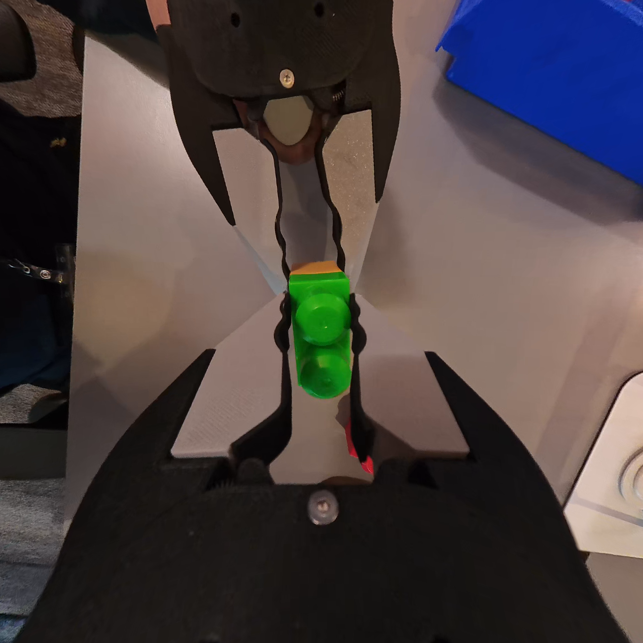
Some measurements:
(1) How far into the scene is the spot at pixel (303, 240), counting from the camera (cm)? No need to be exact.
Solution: 23 centimetres.
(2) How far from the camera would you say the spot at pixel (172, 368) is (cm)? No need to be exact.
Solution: 25 centimetres.
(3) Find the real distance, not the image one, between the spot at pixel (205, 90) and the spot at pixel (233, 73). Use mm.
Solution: 14 millimetres.
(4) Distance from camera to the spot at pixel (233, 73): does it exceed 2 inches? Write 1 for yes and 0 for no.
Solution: 1
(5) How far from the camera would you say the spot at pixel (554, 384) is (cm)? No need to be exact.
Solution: 27 centimetres.
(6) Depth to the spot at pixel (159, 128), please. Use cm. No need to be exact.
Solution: 21 centimetres.
